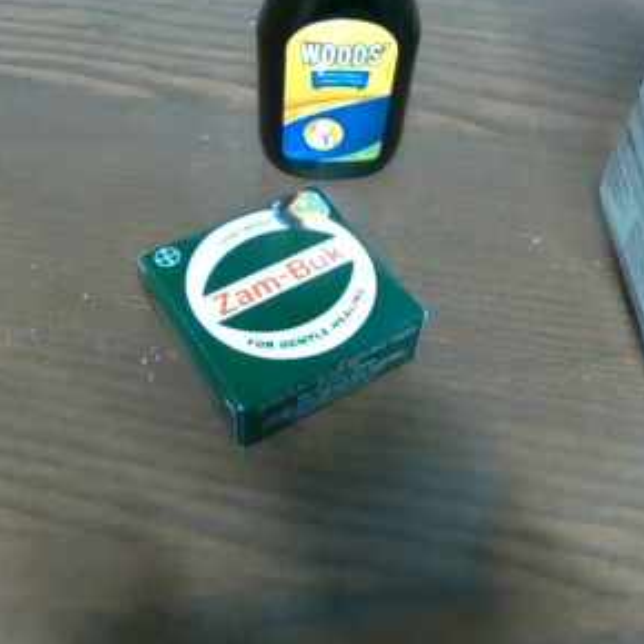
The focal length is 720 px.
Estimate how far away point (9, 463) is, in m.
0.209
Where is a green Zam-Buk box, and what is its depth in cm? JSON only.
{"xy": [280, 325], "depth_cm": 20.7}
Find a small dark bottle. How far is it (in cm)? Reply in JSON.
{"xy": [338, 74], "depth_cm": 23.4}
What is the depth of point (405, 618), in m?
0.190
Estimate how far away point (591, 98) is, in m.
0.301
